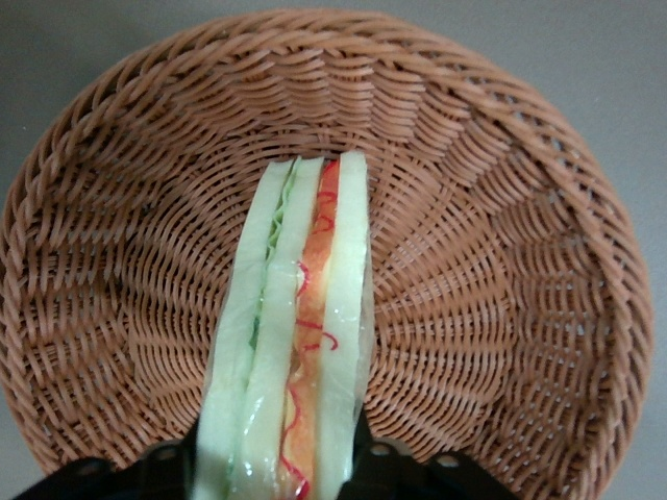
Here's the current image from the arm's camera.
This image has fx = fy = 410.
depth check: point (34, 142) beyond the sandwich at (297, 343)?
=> yes
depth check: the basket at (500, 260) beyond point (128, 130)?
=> yes
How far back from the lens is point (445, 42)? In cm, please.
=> 14.8 cm
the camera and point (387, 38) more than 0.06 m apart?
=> yes
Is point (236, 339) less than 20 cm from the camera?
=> yes
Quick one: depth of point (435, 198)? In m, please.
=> 0.202 m
